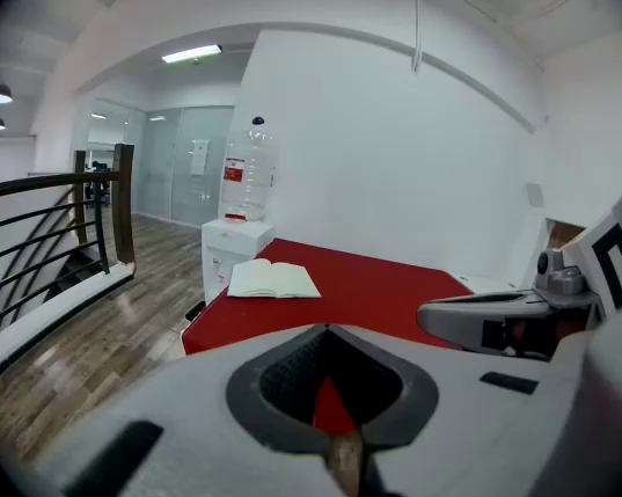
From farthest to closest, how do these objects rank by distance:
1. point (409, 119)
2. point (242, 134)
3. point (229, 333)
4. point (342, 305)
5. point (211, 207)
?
point (211, 207)
point (409, 119)
point (242, 134)
point (342, 305)
point (229, 333)

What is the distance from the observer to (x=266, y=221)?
3.429ft

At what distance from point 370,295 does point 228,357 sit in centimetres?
63.4

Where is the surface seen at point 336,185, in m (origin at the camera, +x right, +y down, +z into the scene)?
(0.142, -0.356, 0.946)

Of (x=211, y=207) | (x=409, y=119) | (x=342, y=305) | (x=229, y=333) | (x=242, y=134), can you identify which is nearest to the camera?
(x=229, y=333)

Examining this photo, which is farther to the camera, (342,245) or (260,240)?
(342,245)

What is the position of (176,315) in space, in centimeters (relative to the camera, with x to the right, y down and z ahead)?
(-109.3, 55.0, 120.1)

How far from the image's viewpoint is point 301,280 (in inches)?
24.99

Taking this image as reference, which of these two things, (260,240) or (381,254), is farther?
(381,254)

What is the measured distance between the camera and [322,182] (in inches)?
37.29

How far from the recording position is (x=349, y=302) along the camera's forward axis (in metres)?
0.566

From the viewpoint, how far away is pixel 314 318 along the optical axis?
18.59 inches

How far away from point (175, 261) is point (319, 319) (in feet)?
7.529

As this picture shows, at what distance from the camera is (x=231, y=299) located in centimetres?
47.2

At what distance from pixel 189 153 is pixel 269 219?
3.465m

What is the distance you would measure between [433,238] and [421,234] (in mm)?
100

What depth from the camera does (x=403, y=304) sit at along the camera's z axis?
0.604 metres

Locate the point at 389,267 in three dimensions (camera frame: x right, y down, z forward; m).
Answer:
(0.455, 0.111, 0.952)

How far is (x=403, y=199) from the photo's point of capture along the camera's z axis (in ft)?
3.043

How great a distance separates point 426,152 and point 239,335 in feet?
4.032

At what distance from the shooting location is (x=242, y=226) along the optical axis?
0.839m

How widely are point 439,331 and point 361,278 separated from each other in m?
0.663

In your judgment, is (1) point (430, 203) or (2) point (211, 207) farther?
(2) point (211, 207)
